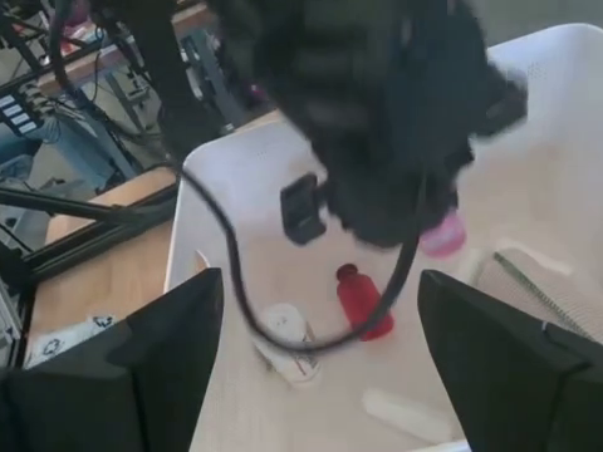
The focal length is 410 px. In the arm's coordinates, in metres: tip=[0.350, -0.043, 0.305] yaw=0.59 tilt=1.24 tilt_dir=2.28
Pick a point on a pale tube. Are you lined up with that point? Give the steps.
Pale tube: at (400, 414)
Going straight down, the gripper lands: below the image
Error right in the image ≈ -0.005 m
Error up in the image ≈ 0.091 m
Image right, in the arm's axes = (cos(yaw), sin(yaw)) = (cos(0.59), sin(0.59)) = (0.831, 0.556)
Image up, in the arm's axes = (-sin(yaw), cos(yaw)) = (-0.556, 0.831)
Move = error right × image right + error up × image up = -0.005 × (0.831, 0.556) + 0.091 × (-0.556, 0.831) = (-0.055, 0.073) m
Target = tip + move = (0.350, -0.043) + (-0.055, 0.073) = (0.295, 0.030) m
Distance to move = √((-0.055)² + 0.073²) = 0.091 m
Lined up (within 0.02 m)? 0.091 ≥ 0.02, so no
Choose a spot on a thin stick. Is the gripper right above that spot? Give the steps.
Thin stick: at (534, 290)
Going straight down, the gripper lands: below the image
Error right in the image ≈ 0.145 m
Error up in the image ≈ 0.179 m
Image right, in the arm's axes = (cos(yaw), sin(yaw)) = (cos(0.59), sin(0.59)) = (0.831, 0.556)
Image up, in the arm's axes = (-sin(yaw), cos(yaw)) = (-0.556, 0.831)
Move = error right × image right + error up × image up = 0.145 × (0.831, 0.556) + 0.179 × (-0.556, 0.831) = (0.021, 0.229) m
Target = tip + move = (0.350, -0.043) + (0.021, 0.229) = (0.371, 0.186) m
Distance to move = √(0.021² + 0.229²) = 0.230 m
Lined up (within 0.02 m)? 0.230 ≥ 0.02, so no
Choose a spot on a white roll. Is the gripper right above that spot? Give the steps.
White roll: at (287, 333)
Going straight down, the gripper lands: below the image
Error right in the image ≈ -0.084 m
Error up in the image ≈ 0.141 m
Image right, in the arm's axes = (cos(yaw), sin(yaw)) = (cos(0.59), sin(0.59)) = (0.831, 0.556)
Image up, in the arm's axes = (-sin(yaw), cos(yaw)) = (-0.556, 0.831)
Move = error right × image right + error up × image up = -0.084 × (0.831, 0.556) + 0.141 × (-0.556, 0.831) = (-0.148, 0.070) m
Target = tip + move = (0.350, -0.043) + (-0.148, 0.070) = (0.202, 0.027) m
Distance to move = √((-0.148)² + 0.070²) = 0.164 m
Lined up (within 0.02 m)? 0.164 ≥ 0.02, so no
